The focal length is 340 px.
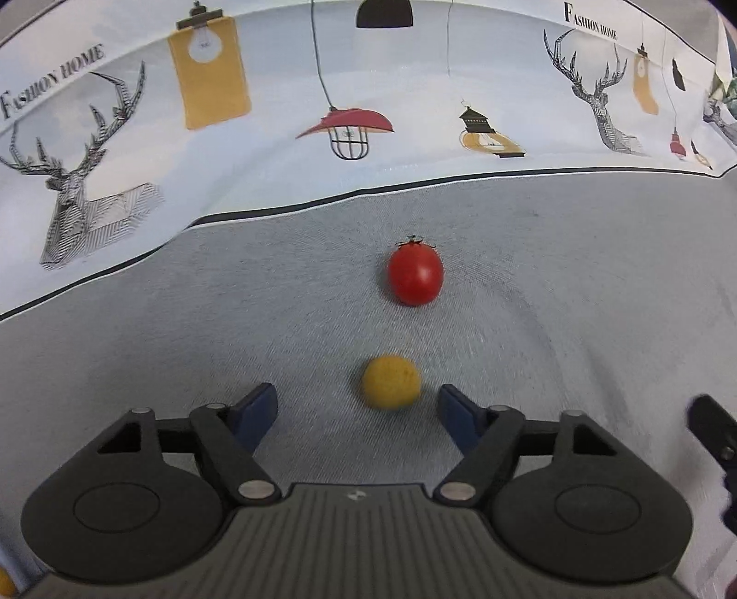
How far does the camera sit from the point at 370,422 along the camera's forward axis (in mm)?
153

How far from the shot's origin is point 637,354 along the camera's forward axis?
17.4 cm

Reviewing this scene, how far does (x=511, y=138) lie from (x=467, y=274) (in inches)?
7.09

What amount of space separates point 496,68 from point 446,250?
10.39 inches

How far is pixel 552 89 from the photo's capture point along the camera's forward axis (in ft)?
1.003

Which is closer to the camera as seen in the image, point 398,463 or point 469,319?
point 398,463

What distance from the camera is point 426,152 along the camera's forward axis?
247 mm

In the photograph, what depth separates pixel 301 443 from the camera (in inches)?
5.74

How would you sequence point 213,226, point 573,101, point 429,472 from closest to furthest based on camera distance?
1. point 429,472
2. point 213,226
3. point 573,101

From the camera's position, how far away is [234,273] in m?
0.183

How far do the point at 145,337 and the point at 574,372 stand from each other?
24.3 cm

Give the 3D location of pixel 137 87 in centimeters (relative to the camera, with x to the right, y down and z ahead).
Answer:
(-19.7, -19.5, 20.8)

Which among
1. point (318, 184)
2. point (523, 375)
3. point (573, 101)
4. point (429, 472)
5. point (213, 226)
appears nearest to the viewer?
point (429, 472)

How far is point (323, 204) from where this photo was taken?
212mm

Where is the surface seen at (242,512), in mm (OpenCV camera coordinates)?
(-22, 38, 52)

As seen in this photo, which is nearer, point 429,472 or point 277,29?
point 429,472

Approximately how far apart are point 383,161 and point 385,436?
0.187 meters

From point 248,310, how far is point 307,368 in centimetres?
4.5

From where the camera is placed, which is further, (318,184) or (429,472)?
(318,184)

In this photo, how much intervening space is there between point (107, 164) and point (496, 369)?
34.3cm

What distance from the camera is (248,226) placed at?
198 mm

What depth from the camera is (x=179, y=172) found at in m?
0.223

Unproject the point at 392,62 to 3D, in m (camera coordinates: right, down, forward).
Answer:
(0.031, -0.235, 0.267)
